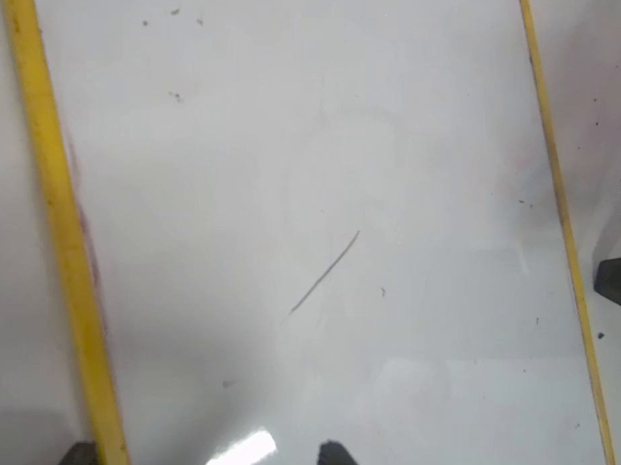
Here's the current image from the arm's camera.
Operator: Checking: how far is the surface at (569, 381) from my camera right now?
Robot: 22.2 centimetres.
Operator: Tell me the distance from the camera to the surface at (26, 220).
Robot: 8.2 centimetres.
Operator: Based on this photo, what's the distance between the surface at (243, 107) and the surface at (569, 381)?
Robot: 18.5 centimetres.
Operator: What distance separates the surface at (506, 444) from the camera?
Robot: 18.8 centimetres.
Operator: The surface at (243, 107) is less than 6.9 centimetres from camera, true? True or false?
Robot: False.
